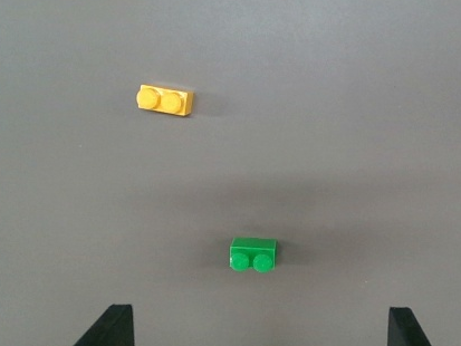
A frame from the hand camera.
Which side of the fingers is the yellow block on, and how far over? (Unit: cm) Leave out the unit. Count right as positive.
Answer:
-15.1
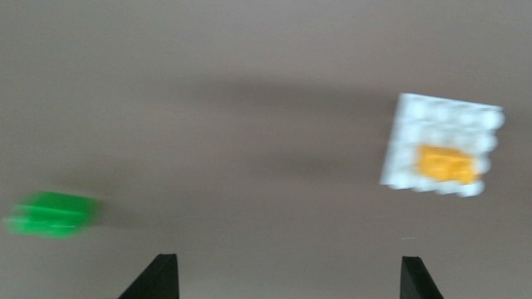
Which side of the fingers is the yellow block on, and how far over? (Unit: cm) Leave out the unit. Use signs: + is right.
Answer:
+19.1
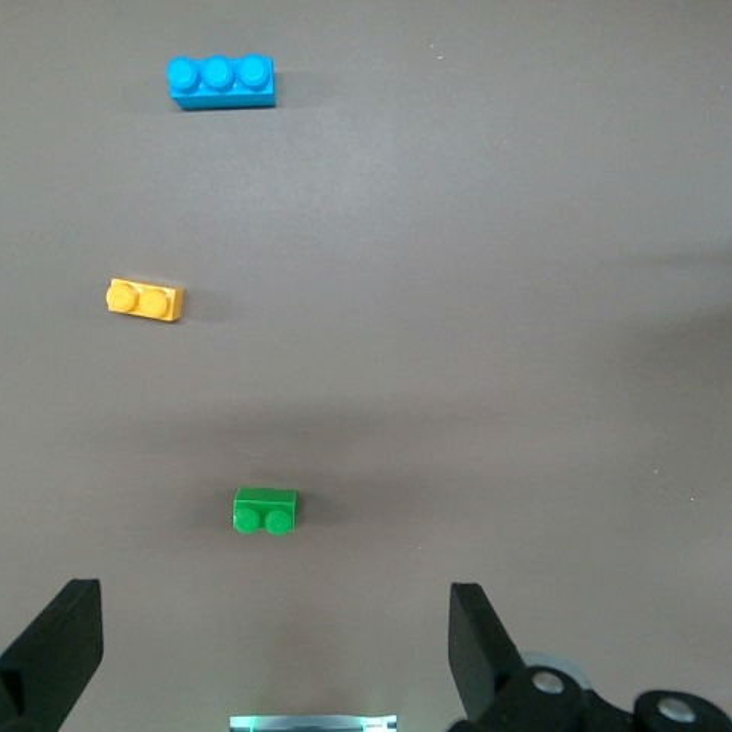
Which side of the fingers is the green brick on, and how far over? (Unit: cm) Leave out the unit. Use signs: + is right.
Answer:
-4.1
